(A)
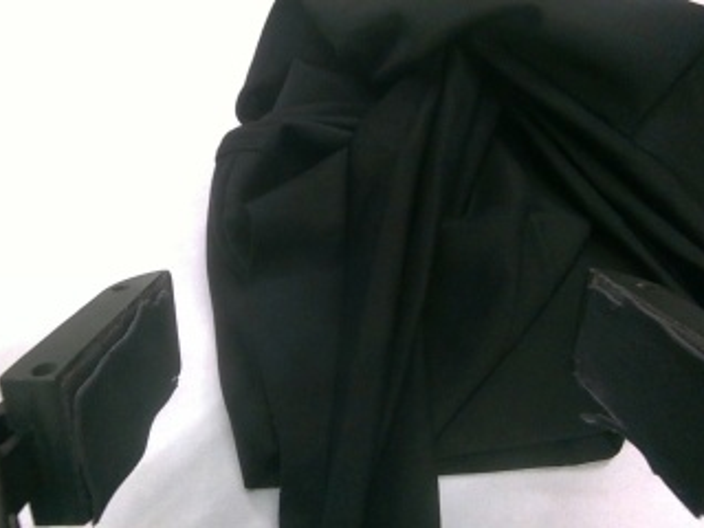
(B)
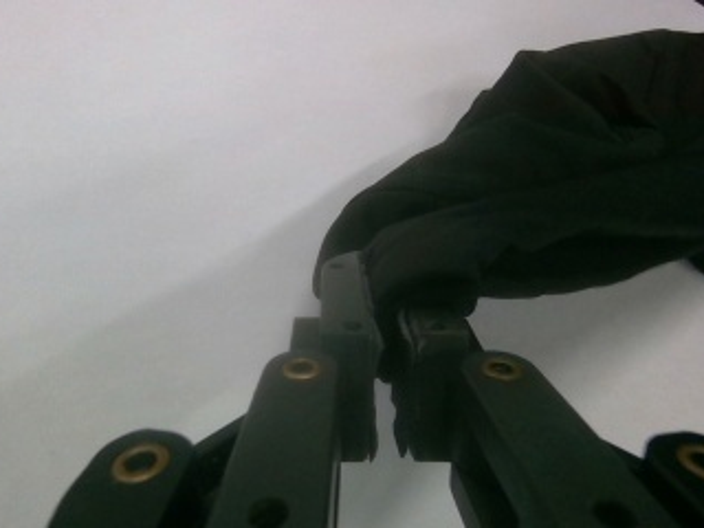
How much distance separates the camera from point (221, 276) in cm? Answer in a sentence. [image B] Along the camera's viewing axis, point (221, 276) is 16.0 cm out.
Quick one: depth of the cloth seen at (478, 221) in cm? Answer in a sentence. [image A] Seen from the camera, the cloth seen at (478, 221) lies at a depth of 15.2 cm.
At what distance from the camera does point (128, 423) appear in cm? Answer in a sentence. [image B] From where the picture was taken, point (128, 423) is about 12.7 cm away.
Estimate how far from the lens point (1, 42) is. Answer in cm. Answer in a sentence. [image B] Point (1, 42) is at a depth of 19.1 cm.
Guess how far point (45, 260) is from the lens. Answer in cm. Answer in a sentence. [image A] From where the picture was taken, point (45, 260) is about 14.8 cm away.
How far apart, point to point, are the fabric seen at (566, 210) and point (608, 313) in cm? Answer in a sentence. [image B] The distance from the fabric seen at (566, 210) to point (608, 313) is 7.4 cm.
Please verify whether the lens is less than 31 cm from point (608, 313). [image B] Yep
